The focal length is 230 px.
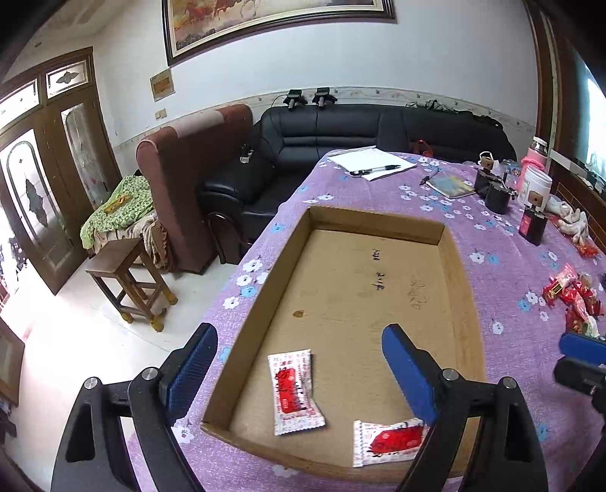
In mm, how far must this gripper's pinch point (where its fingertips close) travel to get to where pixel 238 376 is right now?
93

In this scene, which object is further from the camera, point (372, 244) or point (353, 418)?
point (372, 244)

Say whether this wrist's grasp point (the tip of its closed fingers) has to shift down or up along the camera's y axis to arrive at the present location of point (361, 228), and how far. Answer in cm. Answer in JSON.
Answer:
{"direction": "up", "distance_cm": 8.1}

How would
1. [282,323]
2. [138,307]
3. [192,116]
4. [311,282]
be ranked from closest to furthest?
[282,323] → [311,282] → [138,307] → [192,116]

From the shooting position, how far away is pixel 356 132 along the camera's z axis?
125.5 centimetres

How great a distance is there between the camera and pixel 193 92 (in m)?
1.504

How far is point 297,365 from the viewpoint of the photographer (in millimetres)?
180

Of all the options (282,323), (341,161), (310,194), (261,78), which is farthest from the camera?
(261,78)

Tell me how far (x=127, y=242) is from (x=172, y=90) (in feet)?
5.296

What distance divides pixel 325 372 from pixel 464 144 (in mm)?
1611

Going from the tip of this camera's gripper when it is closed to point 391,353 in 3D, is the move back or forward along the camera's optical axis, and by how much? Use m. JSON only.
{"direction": "back", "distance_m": 0.031}

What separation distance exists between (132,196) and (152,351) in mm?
1479

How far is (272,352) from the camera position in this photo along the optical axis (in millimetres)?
206

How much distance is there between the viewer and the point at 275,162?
1.453 meters

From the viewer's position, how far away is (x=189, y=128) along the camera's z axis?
1.011m

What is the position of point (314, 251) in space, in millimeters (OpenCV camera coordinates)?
(20, -12, 309)

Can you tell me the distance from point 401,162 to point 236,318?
22.30 inches

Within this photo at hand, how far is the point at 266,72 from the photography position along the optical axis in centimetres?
131.4

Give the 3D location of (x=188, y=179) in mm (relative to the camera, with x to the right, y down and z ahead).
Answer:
(-608, -441, 1111)

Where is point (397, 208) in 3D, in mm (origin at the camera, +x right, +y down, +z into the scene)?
(174, -93, 381)

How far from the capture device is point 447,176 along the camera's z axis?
0.467 meters

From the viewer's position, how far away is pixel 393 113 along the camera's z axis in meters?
1.166

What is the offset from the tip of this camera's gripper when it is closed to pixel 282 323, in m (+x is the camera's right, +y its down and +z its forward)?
(-0.017, 0.029, 0.099)

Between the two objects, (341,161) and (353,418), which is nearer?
(353,418)

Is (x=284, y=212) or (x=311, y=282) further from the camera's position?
(x=284, y=212)

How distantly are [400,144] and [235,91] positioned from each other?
133.1cm
